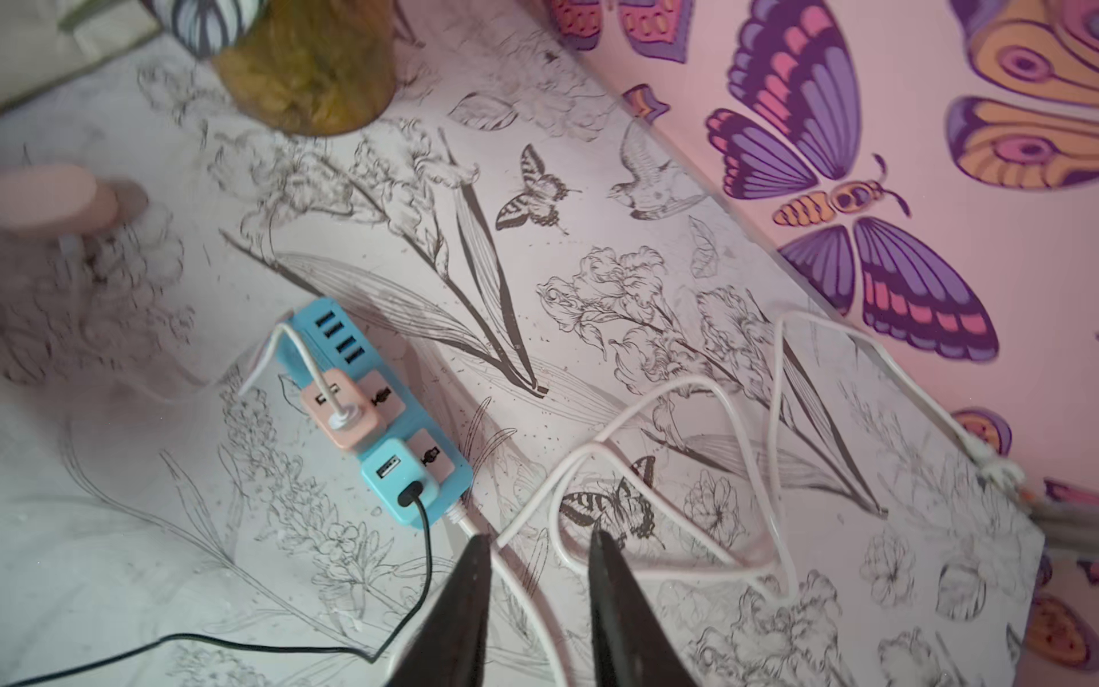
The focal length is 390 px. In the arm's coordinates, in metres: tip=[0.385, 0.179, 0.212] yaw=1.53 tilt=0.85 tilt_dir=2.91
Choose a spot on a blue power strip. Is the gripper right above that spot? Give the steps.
Blue power strip: pixel (341, 349)
Going straight down, the gripper lands at: (480, 515)
Offset right in the image ≈ -0.103 m
Offset up in the image ≈ 0.098 m
Image right, in the arm's axes = (cos(yaw), sin(yaw)) = (cos(1.53), sin(1.53)) = (0.041, 0.999)
Image up, in the arm's axes = (-sin(yaw), cos(yaw)) = (-0.999, 0.041)
Move = offset right * image right + offset up * image up = -0.103 * (0.041, 0.999) + 0.098 * (-0.999, 0.041) = (-0.102, -0.099) m
Target = tip + move = (0.385, 0.179) + (-0.102, -0.099) = (0.283, 0.080) m
Length of the move = sqrt((-0.102)^2 + (-0.099)^2) = 0.142 m
Lined up (within 0.02 m)? 0.142 >= 0.02, so no
